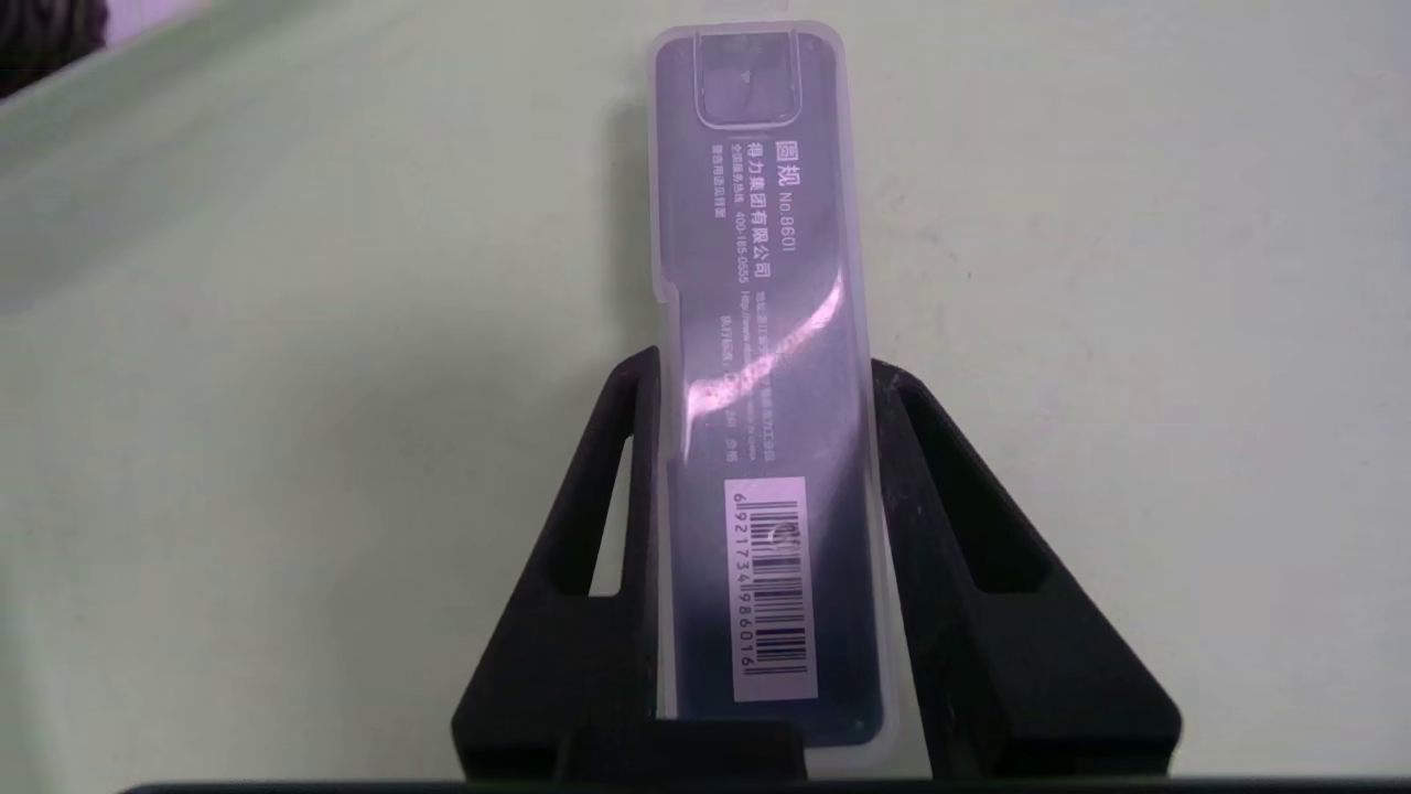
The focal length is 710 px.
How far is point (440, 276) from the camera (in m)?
0.16
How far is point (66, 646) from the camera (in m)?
0.15
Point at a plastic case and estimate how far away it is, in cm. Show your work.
Location: (776, 615)
Edges: (664, 399), (871, 392)
Apparent span = √((871 - 664)² + (399 - 392)²) = 207 px
Real span ≈ 4.5 cm
Depth = focal length · real span / apparent span = 710 · 4.5 / 207 = 15.4 cm
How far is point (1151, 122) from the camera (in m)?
0.14
